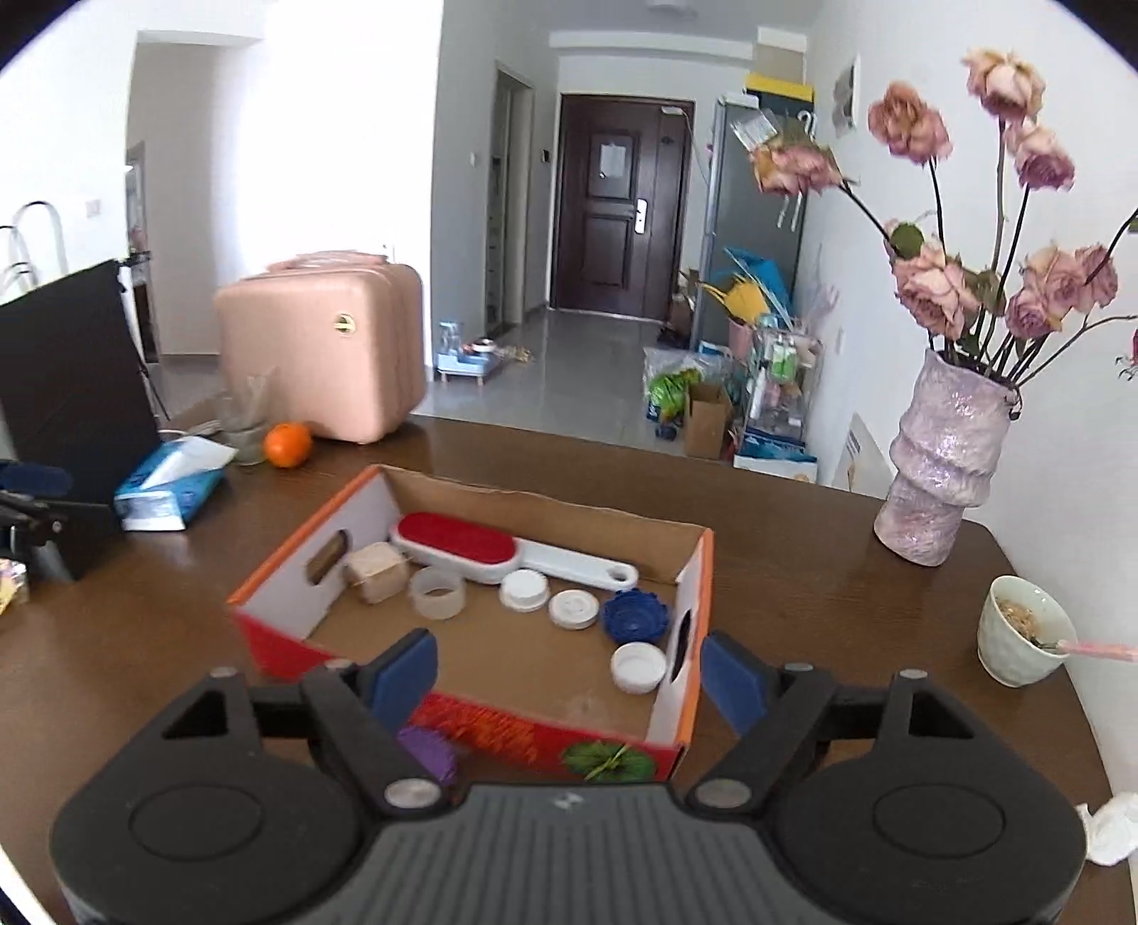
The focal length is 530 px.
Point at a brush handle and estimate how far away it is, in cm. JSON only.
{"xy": [575, 566], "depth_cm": 47.4}
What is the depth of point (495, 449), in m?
0.701
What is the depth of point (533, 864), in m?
0.045
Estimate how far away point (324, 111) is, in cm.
214.8
